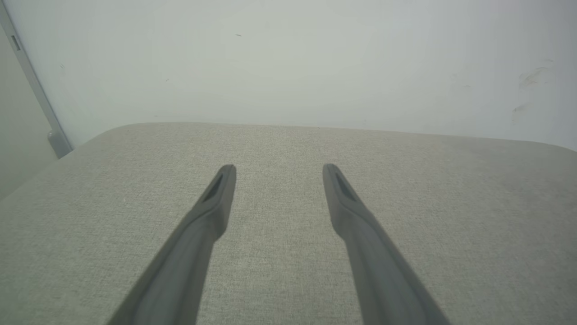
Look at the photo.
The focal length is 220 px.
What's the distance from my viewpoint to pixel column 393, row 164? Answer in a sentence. The z-distance from the camera to pixel column 393, row 164 is 0.350 metres.
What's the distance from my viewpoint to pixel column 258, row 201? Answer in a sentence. The z-distance from the camera to pixel column 258, row 201 is 0.270 metres.
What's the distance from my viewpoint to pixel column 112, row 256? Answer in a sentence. The z-distance from the camera to pixel column 112, row 256 is 0.205 metres.
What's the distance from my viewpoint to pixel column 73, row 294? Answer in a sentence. The z-distance from the camera to pixel column 73, row 294 is 0.175 metres.
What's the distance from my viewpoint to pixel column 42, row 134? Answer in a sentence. The z-distance from the camera to pixel column 42, row 134 is 0.652 metres.
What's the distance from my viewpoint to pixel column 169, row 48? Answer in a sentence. The z-distance from the camera to pixel column 169, row 48 is 0.575 metres.
